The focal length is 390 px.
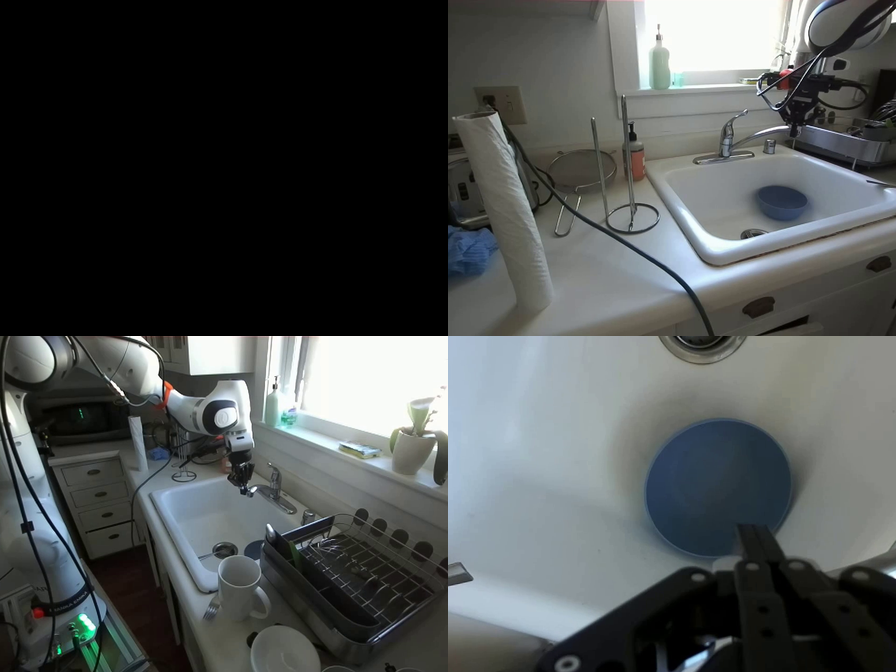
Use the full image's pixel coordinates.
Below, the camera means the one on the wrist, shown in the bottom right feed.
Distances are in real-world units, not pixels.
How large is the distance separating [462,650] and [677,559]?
23.9 centimetres

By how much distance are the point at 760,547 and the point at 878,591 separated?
4.3cm

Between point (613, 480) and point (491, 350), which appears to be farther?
point (613, 480)

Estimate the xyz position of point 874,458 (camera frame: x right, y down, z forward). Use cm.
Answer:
(20.3, -4.6, 38.3)

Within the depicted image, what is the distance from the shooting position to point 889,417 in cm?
38.0

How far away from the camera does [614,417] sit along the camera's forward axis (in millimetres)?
464

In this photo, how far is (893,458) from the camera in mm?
363

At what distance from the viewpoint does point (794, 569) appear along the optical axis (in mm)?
124

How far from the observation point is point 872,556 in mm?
356

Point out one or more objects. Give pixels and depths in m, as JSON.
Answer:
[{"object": "blue bowl", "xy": [719, 484], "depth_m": 0.489}]

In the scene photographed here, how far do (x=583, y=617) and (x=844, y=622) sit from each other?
0.296 meters

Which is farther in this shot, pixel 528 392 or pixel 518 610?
pixel 528 392

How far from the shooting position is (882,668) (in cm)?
7.4

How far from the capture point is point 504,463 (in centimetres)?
44.8

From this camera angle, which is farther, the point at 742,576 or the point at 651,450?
the point at 651,450

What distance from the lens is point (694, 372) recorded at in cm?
45.3

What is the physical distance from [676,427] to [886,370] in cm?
23.7

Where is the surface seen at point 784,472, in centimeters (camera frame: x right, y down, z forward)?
(12.9, -3.6, 44.0)
